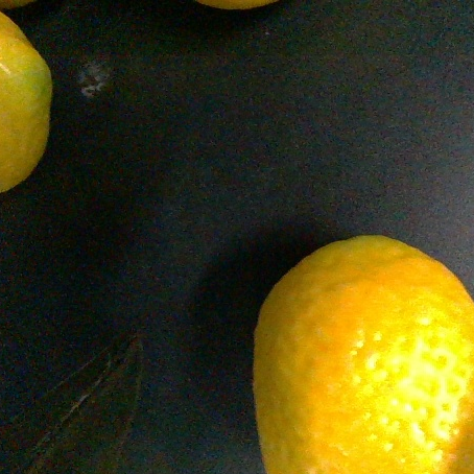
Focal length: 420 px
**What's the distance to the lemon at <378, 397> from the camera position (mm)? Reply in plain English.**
Roughly 73 mm.

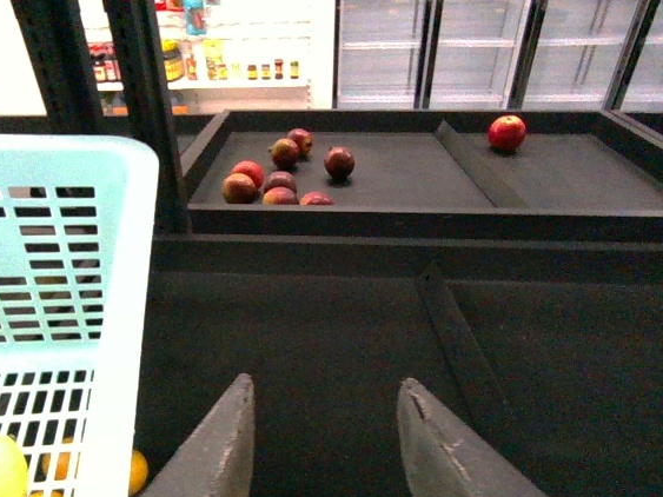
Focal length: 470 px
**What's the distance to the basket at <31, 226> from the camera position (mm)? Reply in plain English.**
Roughly 344 mm.

